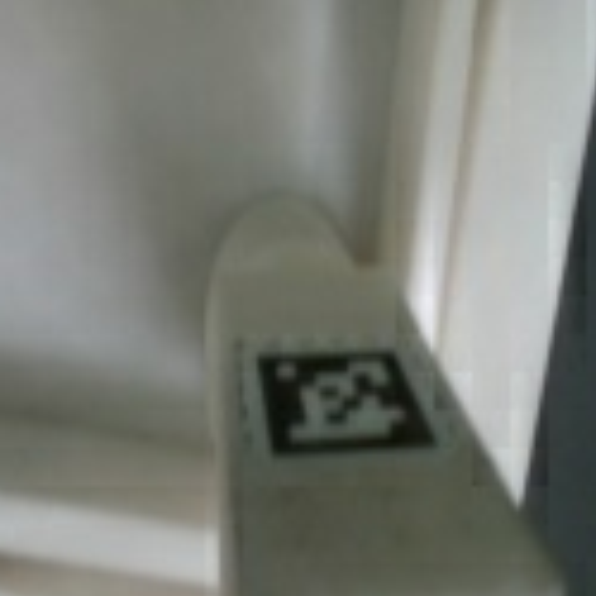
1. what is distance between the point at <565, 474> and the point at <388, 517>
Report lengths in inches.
about 4.6 in
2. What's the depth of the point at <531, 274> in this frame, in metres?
about 0.141 m
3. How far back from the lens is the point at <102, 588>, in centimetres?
about 14.1 cm
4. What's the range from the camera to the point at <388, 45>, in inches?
about 6.3 in
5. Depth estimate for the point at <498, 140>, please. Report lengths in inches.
about 5.4 in
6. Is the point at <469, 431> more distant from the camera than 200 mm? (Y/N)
N
